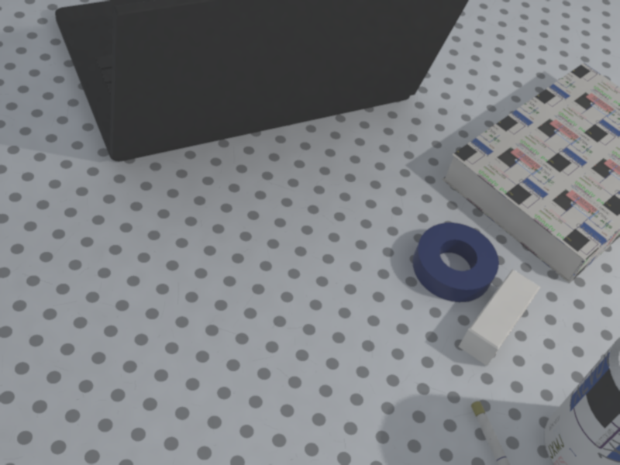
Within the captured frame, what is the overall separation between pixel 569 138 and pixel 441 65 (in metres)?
0.164

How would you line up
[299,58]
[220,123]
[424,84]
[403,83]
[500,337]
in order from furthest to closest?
[424,84] → [403,83] → [220,123] → [299,58] → [500,337]

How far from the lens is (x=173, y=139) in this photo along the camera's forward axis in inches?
28.30

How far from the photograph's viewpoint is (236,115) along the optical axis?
722mm

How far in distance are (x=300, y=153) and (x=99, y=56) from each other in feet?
0.693

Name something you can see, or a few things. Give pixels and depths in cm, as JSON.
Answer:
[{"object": "book", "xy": [551, 171], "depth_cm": 74.2}]

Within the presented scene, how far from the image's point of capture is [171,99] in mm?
662

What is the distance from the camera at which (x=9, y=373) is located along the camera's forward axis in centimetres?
58.6

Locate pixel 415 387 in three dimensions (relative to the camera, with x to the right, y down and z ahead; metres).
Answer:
(0.080, 0.117, 0.627)

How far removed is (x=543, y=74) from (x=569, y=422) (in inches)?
17.07

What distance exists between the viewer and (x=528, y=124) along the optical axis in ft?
2.546

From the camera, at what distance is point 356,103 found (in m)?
0.787

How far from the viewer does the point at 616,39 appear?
36.88 inches

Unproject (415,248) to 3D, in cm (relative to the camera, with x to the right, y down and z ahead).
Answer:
(9.0, 1.4, 70.9)

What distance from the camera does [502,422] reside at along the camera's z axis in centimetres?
61.9

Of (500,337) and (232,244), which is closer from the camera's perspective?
(500,337)

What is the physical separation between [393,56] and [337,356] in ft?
0.905

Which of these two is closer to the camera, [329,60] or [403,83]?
[329,60]
